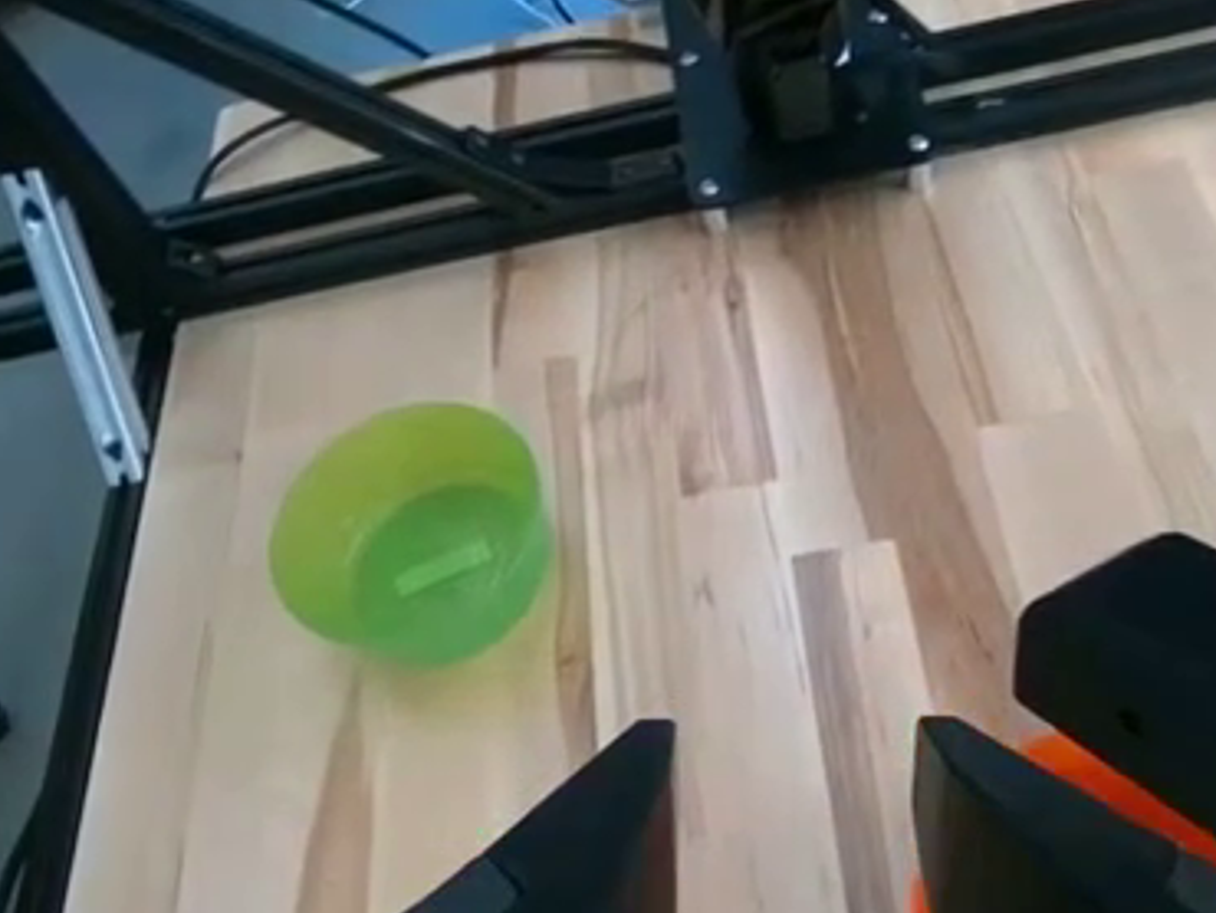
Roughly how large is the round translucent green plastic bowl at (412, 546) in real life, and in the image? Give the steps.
Physical span ≈ 12.0 cm
Opposite edges: (274, 535), (550, 535)
Apparent span = 550 - 274 = 276 px
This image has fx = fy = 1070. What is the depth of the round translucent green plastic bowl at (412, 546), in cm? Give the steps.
Distance = focal length * physical span / apparent span = 1070 * 12.0 / 276 = 46.5 cm
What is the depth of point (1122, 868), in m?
0.071
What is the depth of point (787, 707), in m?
0.417
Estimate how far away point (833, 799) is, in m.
0.397
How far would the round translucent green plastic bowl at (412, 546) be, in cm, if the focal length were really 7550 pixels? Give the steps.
Distance = focal length * physical span / apparent span = 7550 * 12.0 / 276 = 328.3 cm
